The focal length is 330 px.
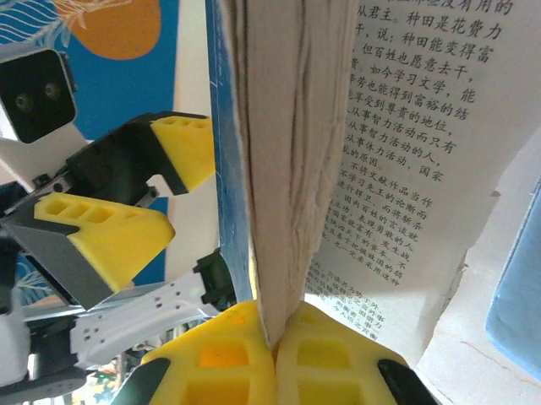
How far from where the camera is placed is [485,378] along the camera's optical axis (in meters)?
0.285

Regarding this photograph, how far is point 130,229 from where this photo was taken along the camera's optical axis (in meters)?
0.142

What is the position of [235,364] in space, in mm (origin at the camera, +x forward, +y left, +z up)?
(70, 7, -34)

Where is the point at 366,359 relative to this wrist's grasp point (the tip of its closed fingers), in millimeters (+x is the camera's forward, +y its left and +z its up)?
(-31, -17, 3)

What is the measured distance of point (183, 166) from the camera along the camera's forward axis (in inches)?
9.55

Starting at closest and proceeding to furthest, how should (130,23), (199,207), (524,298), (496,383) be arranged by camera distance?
(524,298) < (496,383) < (130,23) < (199,207)

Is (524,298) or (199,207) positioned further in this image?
(199,207)

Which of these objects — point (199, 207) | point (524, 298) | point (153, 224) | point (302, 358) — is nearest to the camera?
point (302, 358)

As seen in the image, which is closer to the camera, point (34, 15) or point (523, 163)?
point (523, 163)

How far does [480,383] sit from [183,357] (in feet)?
1.080

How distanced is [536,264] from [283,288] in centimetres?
23.0

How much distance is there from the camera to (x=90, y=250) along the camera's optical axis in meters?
0.136

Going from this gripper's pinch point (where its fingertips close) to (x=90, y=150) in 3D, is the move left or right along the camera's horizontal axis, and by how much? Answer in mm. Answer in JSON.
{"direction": "left", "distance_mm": 111}

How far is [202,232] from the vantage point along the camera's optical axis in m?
0.811

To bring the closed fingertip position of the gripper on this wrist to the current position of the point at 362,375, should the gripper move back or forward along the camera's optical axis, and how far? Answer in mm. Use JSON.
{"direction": "back", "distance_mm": 35}

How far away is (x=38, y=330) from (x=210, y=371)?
509 millimetres

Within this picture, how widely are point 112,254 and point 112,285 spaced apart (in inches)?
0.62

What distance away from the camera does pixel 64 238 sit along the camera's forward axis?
13.5 cm

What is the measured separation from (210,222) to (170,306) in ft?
1.255

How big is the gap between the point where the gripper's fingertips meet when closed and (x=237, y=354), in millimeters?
24

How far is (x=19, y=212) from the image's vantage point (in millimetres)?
150

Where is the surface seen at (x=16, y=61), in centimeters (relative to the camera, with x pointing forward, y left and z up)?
(15.9, 12.2, 6.9)

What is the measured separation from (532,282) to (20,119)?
0.324m

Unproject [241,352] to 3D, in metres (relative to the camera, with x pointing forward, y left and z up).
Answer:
(0.072, 0.006, -0.032)

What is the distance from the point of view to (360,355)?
65 mm

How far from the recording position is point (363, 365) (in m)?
0.061

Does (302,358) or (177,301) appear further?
(177,301)
